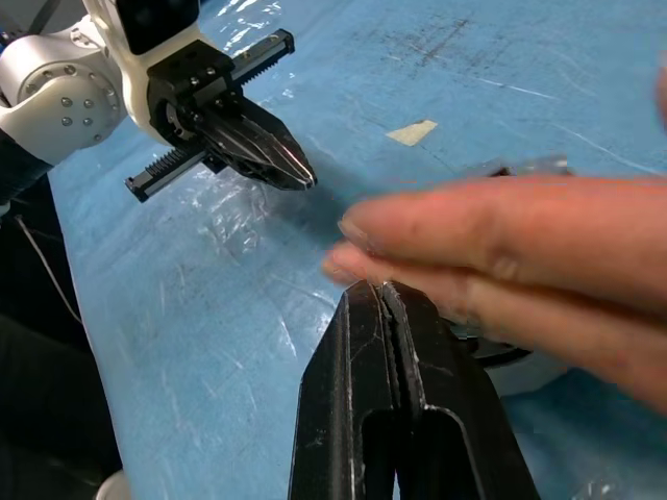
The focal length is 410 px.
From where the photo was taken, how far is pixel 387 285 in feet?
0.304

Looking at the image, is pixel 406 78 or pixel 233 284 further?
pixel 406 78

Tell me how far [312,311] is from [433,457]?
0.568ft

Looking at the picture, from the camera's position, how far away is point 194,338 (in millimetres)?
264

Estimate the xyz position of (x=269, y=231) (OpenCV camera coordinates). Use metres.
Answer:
(-0.041, -0.013, 0.286)

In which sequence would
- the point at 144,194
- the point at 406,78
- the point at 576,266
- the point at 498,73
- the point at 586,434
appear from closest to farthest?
1. the point at 576,266
2. the point at 586,434
3. the point at 144,194
4. the point at 498,73
5. the point at 406,78

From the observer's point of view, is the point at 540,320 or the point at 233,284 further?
the point at 233,284

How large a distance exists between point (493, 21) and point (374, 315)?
31.1cm

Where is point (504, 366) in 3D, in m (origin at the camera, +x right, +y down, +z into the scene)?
(0.058, 0.038, 0.134)

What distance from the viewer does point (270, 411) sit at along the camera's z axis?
21.0cm

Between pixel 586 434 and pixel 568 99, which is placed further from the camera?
pixel 568 99

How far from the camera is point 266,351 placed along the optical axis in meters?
0.232

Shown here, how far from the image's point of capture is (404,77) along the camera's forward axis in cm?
31.6

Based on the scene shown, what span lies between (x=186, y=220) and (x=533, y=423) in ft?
0.934

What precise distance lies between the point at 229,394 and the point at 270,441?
0.130 ft

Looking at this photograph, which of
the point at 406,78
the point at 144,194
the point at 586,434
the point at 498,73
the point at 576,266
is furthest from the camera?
the point at 406,78

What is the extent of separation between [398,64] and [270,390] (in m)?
0.266

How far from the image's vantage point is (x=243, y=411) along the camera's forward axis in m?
0.217

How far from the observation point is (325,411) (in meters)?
0.062

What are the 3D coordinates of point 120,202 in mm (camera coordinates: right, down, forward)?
(-210, -48, 410)

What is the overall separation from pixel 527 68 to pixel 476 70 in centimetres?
3.4

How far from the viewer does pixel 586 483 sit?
140 millimetres

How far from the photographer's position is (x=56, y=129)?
0.237 meters
